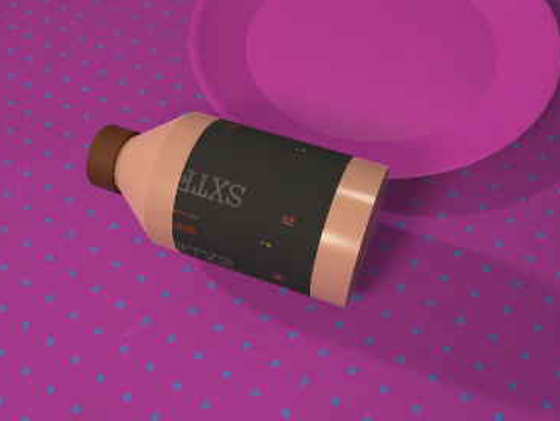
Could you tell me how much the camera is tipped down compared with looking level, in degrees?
59
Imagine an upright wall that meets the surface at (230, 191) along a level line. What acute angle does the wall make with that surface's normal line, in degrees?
27
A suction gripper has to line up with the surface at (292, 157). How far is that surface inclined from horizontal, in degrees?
16
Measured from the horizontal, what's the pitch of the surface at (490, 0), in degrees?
21
